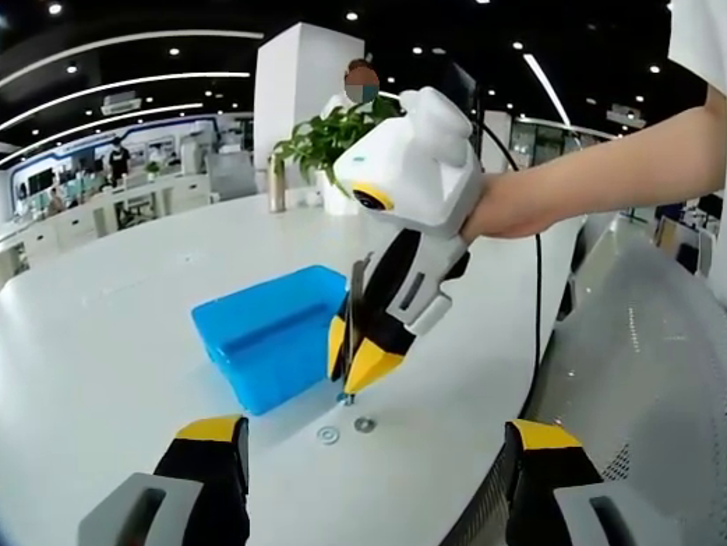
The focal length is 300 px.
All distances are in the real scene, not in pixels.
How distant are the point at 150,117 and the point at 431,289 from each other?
5832 millimetres

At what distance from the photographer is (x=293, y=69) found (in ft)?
7.691

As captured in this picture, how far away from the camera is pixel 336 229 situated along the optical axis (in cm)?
68.4

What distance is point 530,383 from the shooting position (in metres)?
0.239

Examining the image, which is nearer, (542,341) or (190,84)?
(542,341)

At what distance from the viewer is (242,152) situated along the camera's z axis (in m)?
2.312

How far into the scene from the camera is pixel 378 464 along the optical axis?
6.93 inches

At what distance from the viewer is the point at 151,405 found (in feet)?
0.657

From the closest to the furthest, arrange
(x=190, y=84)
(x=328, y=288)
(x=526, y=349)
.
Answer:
(x=526, y=349), (x=328, y=288), (x=190, y=84)

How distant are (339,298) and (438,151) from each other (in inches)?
9.18

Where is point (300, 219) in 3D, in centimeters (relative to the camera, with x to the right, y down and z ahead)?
(-16.8, -14.1, 76.6)

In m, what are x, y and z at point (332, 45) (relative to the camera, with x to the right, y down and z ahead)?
(-0.358, -2.383, 2.403)

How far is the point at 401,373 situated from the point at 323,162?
0.604 metres

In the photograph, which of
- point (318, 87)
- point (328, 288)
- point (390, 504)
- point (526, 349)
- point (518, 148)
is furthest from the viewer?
point (518, 148)

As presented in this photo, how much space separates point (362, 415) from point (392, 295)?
0.104m

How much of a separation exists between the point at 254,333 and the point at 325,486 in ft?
0.625

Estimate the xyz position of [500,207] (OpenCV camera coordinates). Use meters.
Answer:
(0.091, -0.044, 0.178)

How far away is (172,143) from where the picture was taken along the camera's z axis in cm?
410.4

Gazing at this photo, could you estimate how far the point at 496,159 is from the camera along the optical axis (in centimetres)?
466.4

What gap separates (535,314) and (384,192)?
315 mm

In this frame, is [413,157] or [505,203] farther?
[505,203]

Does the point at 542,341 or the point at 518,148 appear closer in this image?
the point at 542,341

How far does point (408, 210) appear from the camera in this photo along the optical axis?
0.160 meters
